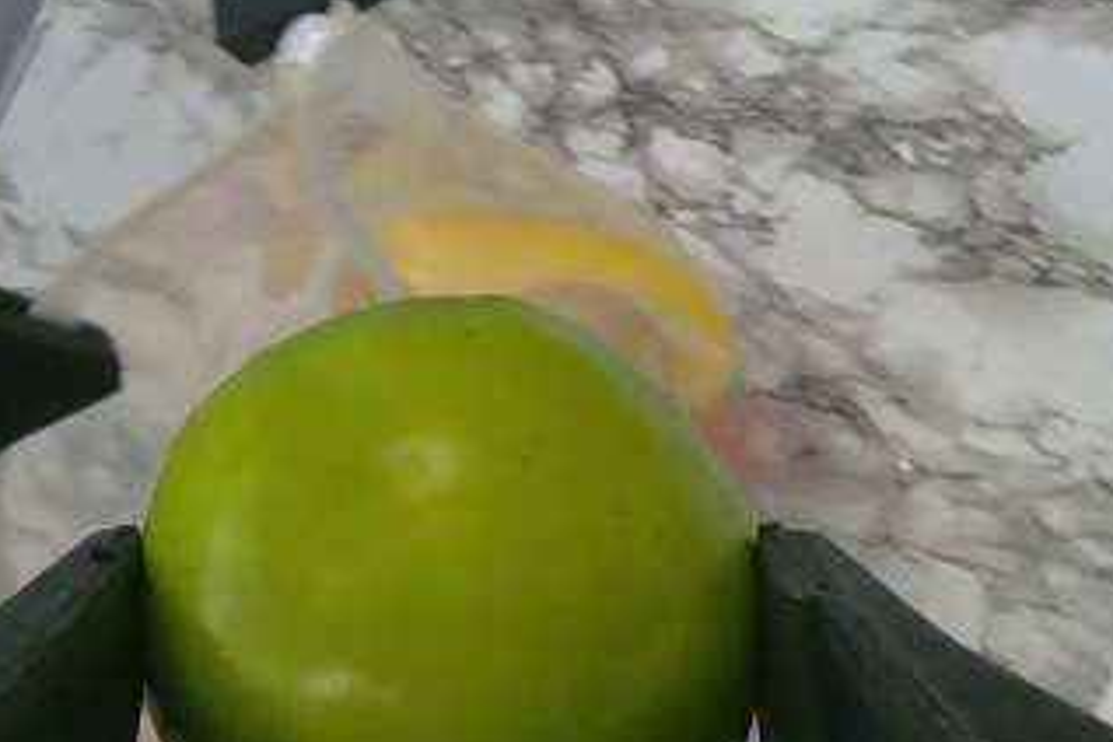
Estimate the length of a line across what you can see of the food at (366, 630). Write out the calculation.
True span ≈ 5.8 cm
Edges: (155, 630), (750, 630)
Span in pixels = 750 − 155 = 595 px
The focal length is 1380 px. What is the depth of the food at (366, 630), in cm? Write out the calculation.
Depth = focal length × true span / span in pixels = 1380 × 5.8 / 595 = 13.5 cm
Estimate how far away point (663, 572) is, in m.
0.131
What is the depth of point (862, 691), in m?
0.099
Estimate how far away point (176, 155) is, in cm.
65.8
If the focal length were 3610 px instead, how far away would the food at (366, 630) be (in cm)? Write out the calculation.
Depth = focal length × true span / span in pixels = 3610 × 5.8 / 595 = 35.2 cm
